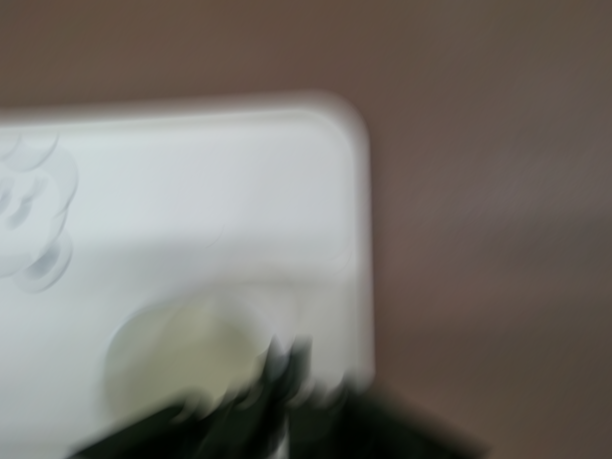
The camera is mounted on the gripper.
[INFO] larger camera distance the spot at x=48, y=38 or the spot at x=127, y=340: the spot at x=48, y=38
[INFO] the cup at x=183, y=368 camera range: 0.189 metres
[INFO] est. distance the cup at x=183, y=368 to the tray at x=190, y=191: 0.103 metres
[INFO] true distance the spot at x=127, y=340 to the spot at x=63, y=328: 0.114 metres
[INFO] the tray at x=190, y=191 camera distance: 0.227 metres
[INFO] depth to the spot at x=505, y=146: 0.213 metres
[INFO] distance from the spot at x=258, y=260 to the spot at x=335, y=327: 0.060 metres
